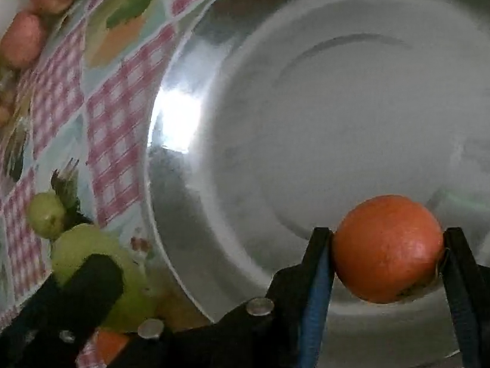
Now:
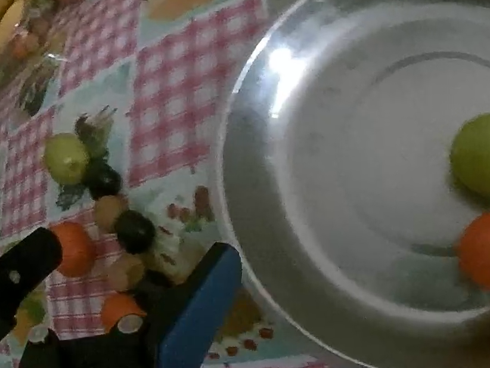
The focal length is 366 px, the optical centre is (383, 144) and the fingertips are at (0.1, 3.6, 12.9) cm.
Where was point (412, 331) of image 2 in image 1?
[344, 329]
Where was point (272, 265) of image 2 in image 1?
[208, 285]
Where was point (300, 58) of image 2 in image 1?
[202, 81]
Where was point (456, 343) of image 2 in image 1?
[389, 335]
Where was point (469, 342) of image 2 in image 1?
[402, 332]
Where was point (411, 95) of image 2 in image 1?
[311, 91]
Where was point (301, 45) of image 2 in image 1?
[199, 68]
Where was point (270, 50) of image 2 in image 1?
[173, 81]
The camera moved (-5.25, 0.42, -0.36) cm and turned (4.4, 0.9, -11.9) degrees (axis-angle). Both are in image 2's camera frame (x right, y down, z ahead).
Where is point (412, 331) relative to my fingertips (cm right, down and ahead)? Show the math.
In image 1: (344, 329)
Lens distortion: too large to triangulate
Depth by eye ≈ 14.9 cm
Right of the camera ≈ 1.3 cm
Down from the camera ≈ 8.4 cm
Offset = (right, down, depth) − fingertips = (1.3, 8.4, 14.9) − (0.1, 3.6, 12.9) = (1.2, 4.8, 2.0) cm
Between the fingers? no
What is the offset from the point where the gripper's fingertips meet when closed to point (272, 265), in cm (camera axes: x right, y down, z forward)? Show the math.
In image 1: (208, 285)
Lens distortion: too large to triangulate
Depth by eye ≈ 15.5 cm
Right of the camera ≈ -5.1 cm
Down from the camera ≈ 5.5 cm
Offset = (right, down, depth) − fingertips = (-5.1, 5.5, 15.5) − (0.1, 3.6, 12.9) = (-5.2, 1.9, 2.6) cm
Between the fingers? no
